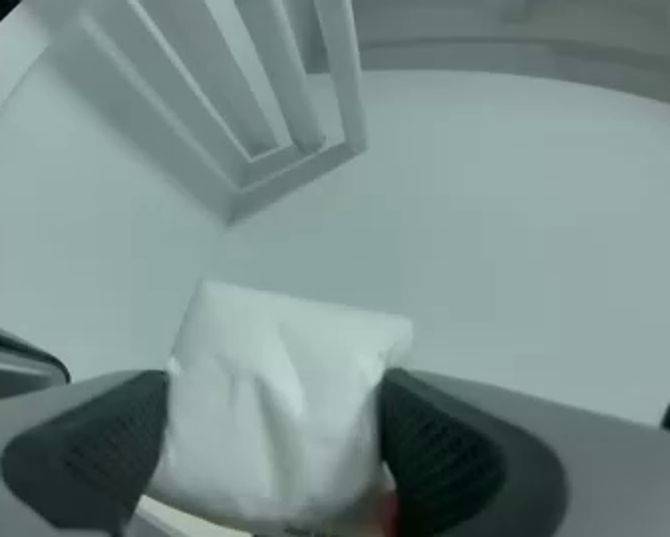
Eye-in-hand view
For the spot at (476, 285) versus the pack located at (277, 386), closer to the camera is the pack located at (277, 386).
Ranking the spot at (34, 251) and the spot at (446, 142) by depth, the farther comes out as the spot at (446, 142).
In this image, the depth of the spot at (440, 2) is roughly 164.4 cm.
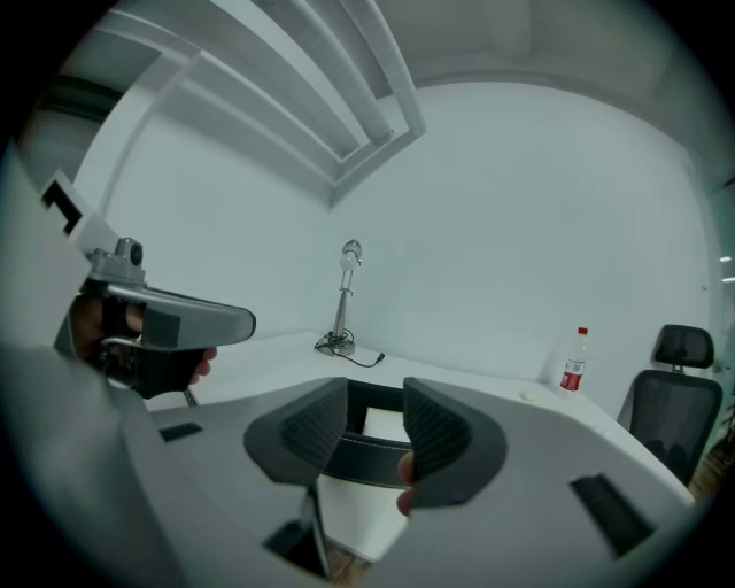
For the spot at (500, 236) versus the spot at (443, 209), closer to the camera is the spot at (500, 236).
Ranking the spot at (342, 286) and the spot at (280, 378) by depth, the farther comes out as the spot at (342, 286).
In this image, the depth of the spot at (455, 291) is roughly 62.0 cm.
